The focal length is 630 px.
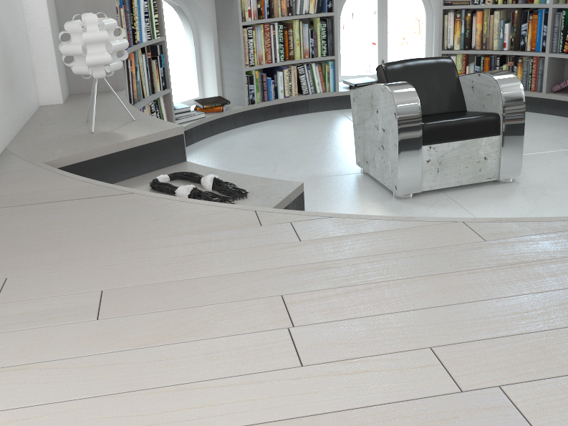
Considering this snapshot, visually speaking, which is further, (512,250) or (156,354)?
(512,250)

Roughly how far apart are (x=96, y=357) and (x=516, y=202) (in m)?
2.97

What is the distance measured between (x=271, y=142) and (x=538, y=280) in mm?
3778

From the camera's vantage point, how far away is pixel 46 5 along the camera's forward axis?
3.33m

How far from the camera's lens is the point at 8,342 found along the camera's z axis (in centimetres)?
129

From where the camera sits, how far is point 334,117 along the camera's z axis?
5740 mm

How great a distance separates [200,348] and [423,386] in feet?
1.38

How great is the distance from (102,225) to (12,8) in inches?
72.1

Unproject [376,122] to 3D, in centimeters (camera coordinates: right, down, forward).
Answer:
(56, -56, 388)

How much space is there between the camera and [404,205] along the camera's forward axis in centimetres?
370

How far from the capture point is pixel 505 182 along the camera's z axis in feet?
13.0

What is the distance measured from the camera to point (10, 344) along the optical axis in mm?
1284

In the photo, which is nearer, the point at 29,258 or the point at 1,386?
the point at 1,386

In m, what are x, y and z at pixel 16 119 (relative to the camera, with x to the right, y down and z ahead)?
(-1.27, -0.45, 2.95)

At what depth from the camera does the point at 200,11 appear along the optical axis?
5424 mm

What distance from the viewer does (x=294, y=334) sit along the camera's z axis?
1275mm

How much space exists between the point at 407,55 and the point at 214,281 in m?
31.6

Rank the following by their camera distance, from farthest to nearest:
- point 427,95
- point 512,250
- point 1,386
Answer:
point 427,95, point 512,250, point 1,386

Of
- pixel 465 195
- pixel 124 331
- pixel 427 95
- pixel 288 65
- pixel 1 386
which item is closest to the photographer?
pixel 1 386

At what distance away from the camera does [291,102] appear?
5.82 meters

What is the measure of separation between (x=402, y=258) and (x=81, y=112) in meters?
2.29

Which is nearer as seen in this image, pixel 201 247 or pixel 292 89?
pixel 201 247

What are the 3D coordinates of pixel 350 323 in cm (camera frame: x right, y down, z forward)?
(13, 22, 130)
